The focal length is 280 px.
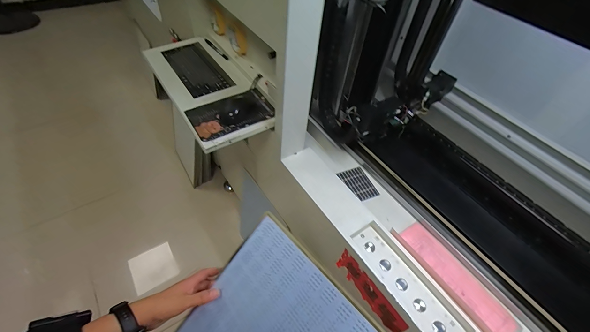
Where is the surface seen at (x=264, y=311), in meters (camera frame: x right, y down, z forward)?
(-0.046, 0.223, 0.431)

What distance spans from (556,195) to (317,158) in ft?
2.546

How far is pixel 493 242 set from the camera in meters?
0.687

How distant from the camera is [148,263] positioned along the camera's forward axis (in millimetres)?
1629

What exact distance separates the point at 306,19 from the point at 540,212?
25.70 inches

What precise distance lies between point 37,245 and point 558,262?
80.47 inches

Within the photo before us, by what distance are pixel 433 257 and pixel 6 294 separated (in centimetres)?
184.4

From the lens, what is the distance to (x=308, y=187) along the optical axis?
0.819 meters

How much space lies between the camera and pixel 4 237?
137.0 centimetres

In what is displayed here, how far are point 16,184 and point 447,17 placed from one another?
2108mm

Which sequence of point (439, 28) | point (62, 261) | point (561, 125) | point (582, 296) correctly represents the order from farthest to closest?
point (62, 261)
point (561, 125)
point (439, 28)
point (582, 296)

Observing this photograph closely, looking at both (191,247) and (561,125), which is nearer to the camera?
(561,125)

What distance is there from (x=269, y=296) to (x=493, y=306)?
0.535 m

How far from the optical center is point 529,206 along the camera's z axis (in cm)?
63.8

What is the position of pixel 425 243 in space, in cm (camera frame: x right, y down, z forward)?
(33.7, 20.0, 72.7)

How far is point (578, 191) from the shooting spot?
0.849 metres

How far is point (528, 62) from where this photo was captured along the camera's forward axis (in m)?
0.810

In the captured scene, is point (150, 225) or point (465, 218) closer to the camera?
point (465, 218)

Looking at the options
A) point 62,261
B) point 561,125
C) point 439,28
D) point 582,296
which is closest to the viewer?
point 582,296

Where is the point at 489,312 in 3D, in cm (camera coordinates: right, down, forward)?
(43.4, 32.6, 62.8)

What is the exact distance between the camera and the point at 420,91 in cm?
86.6

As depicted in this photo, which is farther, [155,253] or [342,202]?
[155,253]

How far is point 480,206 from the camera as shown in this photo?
0.714 m
